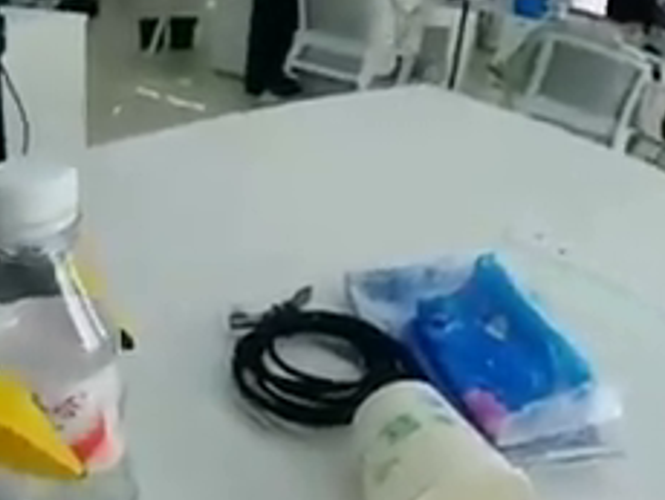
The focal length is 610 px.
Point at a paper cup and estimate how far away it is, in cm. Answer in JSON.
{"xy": [443, 498], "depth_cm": 24.2}
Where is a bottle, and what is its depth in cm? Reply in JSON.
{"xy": [39, 325], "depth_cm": 18.0}
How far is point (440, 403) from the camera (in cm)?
29.4
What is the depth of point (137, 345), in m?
0.385
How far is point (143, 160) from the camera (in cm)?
64.7
